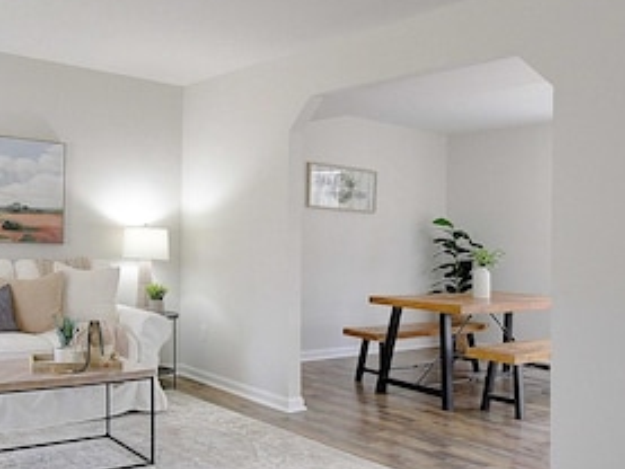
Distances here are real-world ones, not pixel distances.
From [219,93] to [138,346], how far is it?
7.18 feet

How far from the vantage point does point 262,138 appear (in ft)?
16.5

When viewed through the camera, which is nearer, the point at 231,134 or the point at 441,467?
the point at 441,467

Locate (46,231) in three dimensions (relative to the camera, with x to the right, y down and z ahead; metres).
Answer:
(-2.02, -0.03, 4.94)

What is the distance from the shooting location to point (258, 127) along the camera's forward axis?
5076mm

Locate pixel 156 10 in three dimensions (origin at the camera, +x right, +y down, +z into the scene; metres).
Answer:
(-0.90, -1.29, 3.84)

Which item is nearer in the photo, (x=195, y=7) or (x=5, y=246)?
(x=195, y=7)

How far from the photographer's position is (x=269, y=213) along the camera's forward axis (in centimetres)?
496

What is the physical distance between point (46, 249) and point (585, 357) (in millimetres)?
3637

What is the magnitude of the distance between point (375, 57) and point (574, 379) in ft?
6.88

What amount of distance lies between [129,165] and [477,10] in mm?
2932

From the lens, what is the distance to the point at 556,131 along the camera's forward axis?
11.4ft

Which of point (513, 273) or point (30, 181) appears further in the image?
point (513, 273)

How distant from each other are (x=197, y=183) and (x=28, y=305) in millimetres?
1840

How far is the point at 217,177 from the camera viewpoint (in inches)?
214

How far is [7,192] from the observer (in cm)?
474

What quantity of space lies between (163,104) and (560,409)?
3789 millimetres

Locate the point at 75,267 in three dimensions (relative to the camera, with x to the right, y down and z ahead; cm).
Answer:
(-181, 25, 500)

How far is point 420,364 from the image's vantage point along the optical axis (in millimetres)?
6972

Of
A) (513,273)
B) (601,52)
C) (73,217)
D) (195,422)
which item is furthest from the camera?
(513,273)

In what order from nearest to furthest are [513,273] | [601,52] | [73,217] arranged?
[601,52]
[73,217]
[513,273]

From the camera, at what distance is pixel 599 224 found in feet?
10.9

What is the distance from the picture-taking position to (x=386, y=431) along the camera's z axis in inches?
174
